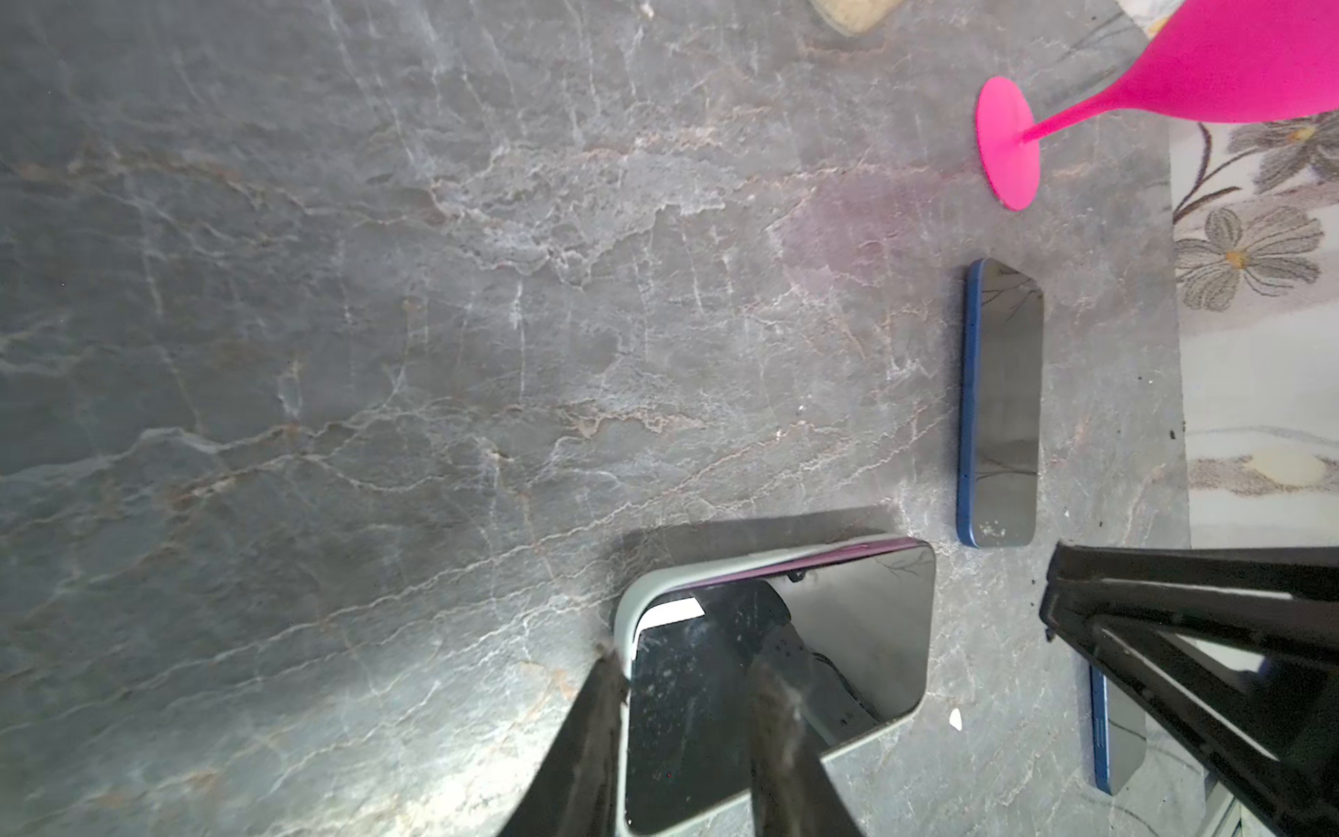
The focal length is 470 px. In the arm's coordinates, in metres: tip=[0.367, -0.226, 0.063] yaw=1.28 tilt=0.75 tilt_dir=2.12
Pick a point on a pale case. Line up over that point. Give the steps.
Pale case: at (628, 605)
Going straight down, the gripper lands at: (583, 606)
Offset right in the picture ≈ 0.012 m
Offset up in the picture ≈ -0.001 m
Picture right, in the arm's axes = (cos(yaw), sin(yaw)) = (cos(1.28), sin(1.28)) = (0.287, 0.958)
Picture up, in the arm's axes = (-sin(yaw), cos(yaw)) = (-0.958, 0.287)
Move = offset right · picture right + offset up · picture up = 0.012 · (0.287, 0.958) + (-0.001) · (-0.958, 0.287) = (0.004, 0.011) m
Target = tip + move = (0.367, -0.226) + (0.004, 0.011) = (0.371, -0.215) m
Distance to move = √(0.004² + 0.011²) = 0.012 m
Lined up before moving (within 0.02 m)? 0.012 < 0.02, so yes
